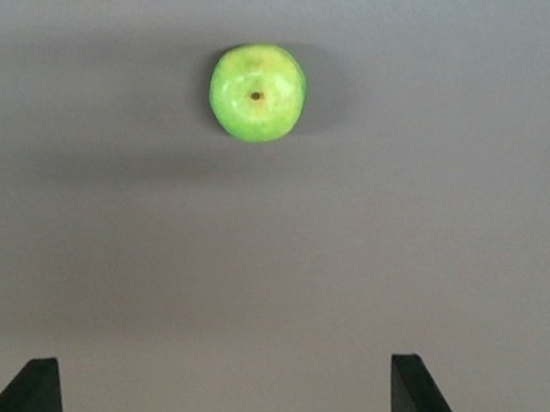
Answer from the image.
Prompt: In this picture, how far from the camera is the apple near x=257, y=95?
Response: 17.1in

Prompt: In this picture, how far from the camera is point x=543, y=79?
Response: 19.4in

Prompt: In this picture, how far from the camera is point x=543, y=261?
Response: 22.1in

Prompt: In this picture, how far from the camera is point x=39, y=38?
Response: 18.8in

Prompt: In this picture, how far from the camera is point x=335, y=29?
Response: 18.7in

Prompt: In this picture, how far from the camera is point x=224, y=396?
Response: 24.5in

